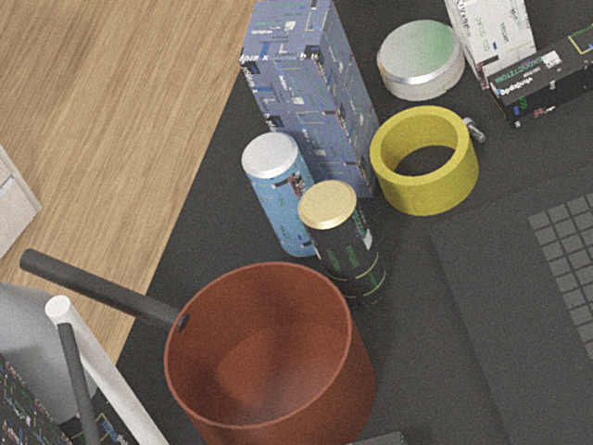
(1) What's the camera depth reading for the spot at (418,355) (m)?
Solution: 1.52 meters.
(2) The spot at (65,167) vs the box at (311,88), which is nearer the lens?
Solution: The box at (311,88), I think.
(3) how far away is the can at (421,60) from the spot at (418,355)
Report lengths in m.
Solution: Looks like 0.33 meters.
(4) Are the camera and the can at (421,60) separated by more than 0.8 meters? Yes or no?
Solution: Yes.
